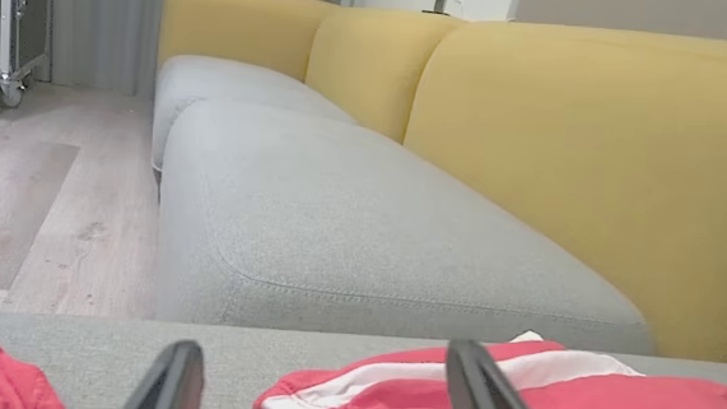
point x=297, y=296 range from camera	601 millimeters
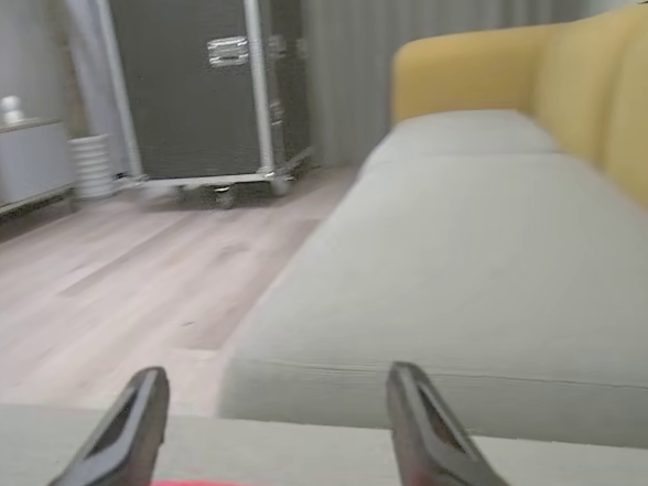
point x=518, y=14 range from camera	3204 millimeters
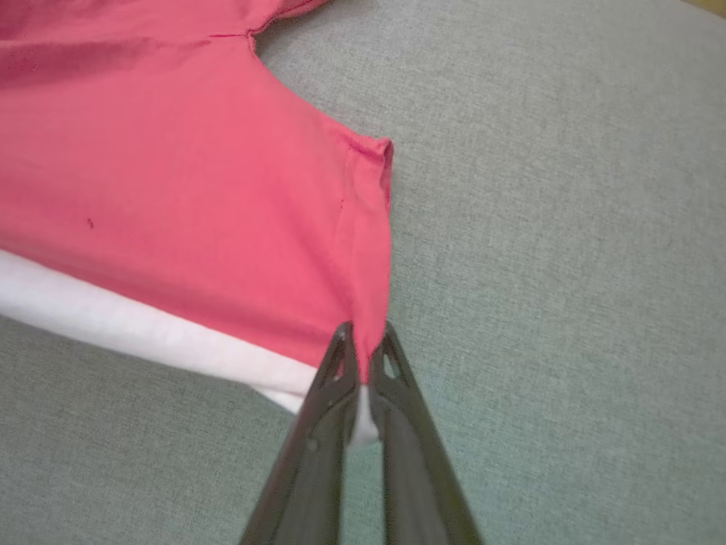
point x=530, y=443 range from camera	168 millimeters
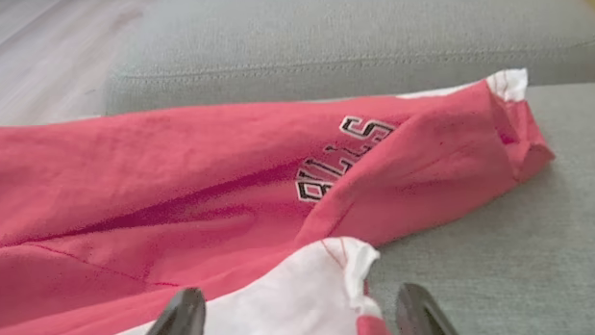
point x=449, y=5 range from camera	529 millimeters
